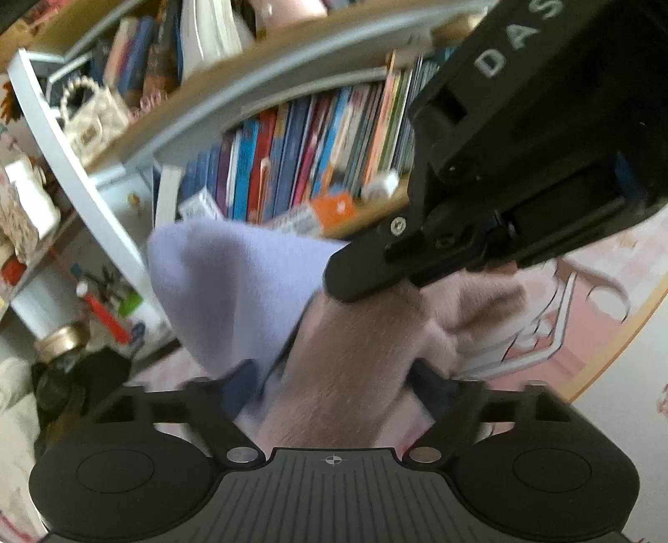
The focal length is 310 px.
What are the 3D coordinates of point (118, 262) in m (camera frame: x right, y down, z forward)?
(-0.326, -0.040, 0.387)

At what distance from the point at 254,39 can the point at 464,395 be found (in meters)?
0.469

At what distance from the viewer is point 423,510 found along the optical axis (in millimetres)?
44

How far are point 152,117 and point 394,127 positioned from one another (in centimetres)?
36.4

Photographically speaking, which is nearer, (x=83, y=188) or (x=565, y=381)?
(x=565, y=381)

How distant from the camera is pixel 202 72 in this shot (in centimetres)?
30.1

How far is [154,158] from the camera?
0.561 meters

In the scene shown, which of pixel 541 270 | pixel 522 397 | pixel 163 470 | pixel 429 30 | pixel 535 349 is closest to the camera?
pixel 163 470

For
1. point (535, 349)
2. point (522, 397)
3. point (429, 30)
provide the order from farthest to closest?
point (429, 30) → point (535, 349) → point (522, 397)

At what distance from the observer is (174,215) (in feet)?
1.281

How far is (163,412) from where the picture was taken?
0.249 feet

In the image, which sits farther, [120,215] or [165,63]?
[120,215]

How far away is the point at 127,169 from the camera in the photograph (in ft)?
1.443

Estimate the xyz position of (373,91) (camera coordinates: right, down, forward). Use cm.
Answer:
(6.1, -31.4, 42.5)

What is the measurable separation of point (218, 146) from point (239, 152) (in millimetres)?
36

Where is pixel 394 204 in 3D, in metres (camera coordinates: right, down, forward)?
(0.086, -0.123, 0.442)

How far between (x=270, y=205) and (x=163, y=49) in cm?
31.8

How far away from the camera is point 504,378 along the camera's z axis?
19.4 cm

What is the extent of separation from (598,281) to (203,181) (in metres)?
0.530

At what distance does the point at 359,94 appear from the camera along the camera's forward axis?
0.430m

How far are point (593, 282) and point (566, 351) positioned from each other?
0.089m

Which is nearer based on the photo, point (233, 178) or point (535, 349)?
point (535, 349)

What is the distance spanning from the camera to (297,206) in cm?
48.1
